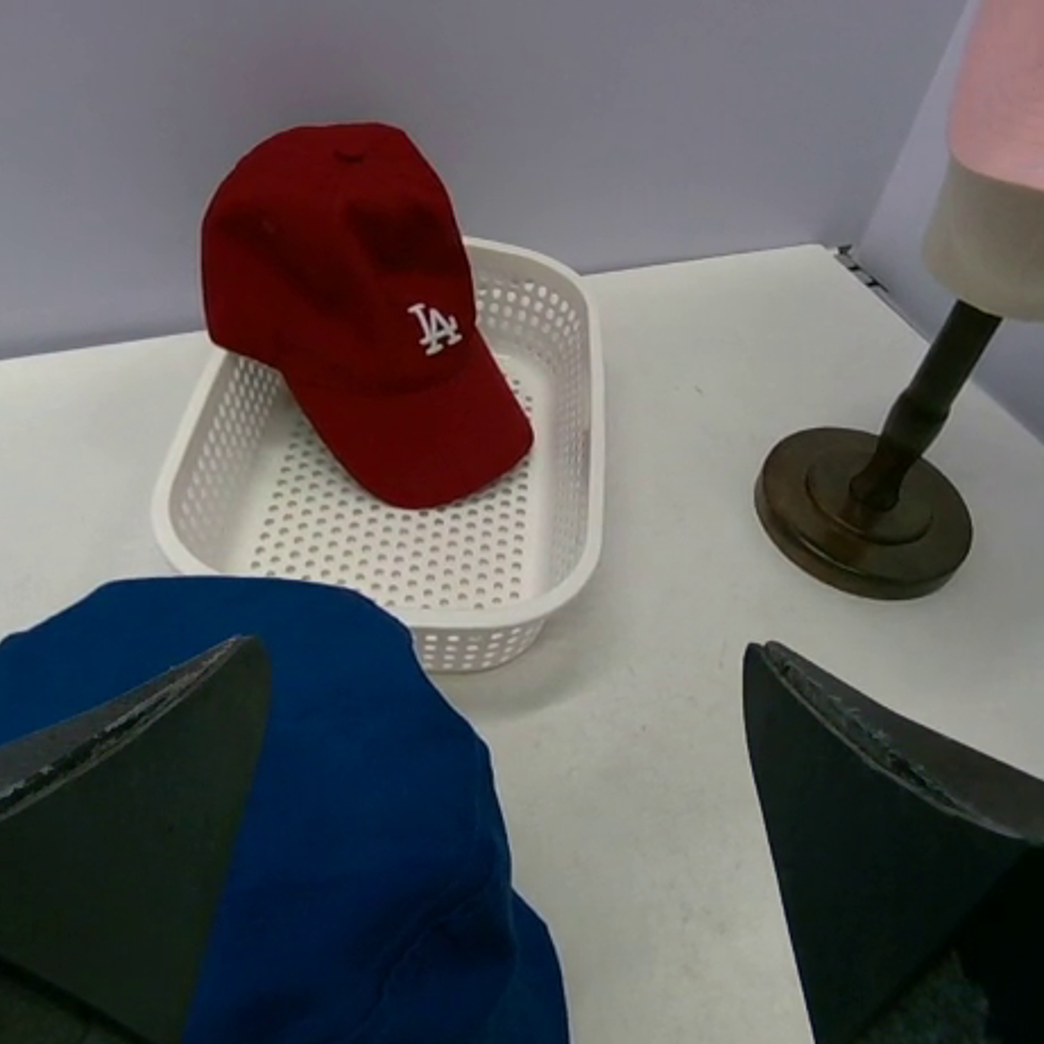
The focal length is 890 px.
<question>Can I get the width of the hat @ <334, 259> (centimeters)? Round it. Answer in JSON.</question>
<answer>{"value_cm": 15}</answer>
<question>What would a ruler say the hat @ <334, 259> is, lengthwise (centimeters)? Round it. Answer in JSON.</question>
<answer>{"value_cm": 24}</answer>
